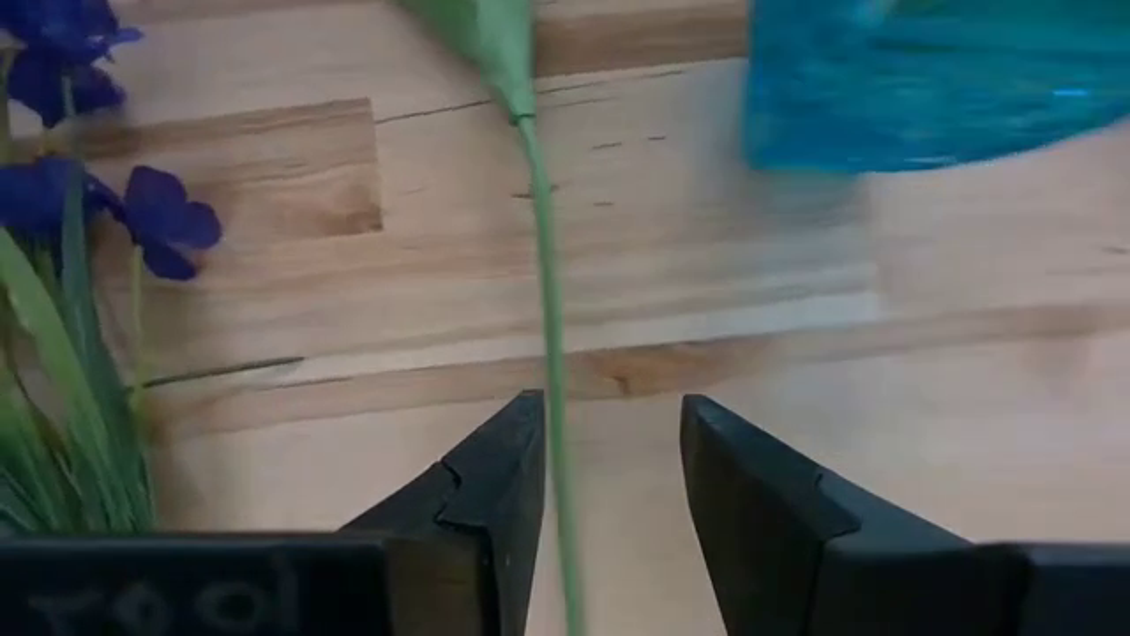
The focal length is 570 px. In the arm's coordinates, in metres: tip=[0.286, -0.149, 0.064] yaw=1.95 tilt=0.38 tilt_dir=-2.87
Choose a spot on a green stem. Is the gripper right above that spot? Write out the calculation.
Green stem: pixel (539, 179)
Where the gripper would land: (593, 392)
Offset right in the picture ≈ -0.017 m
Offset up in the picture ≈ 0.066 m
Picture right, in the arm's axes = (cos(yaw), sin(yaw)) = (cos(1.95), sin(1.95)) = (-0.370, 0.929)
Picture up, in the arm's axes = (-sin(yaw), cos(yaw)) = (-0.929, -0.370)
Move = offset right × picture right + offset up × picture up = -0.017 × (-0.370, 0.929) + 0.066 × (-0.929, -0.370) = (-0.055, -0.040) m
New position = tip + move = (0.286, -0.149) + (-0.055, -0.040) = (0.231, -0.189) m
Distance to move = √((-0.055)² + (-0.040)²) = 0.068 m
Lined up (within 0.02 m)? 0.068 ≥ 0.02, so no
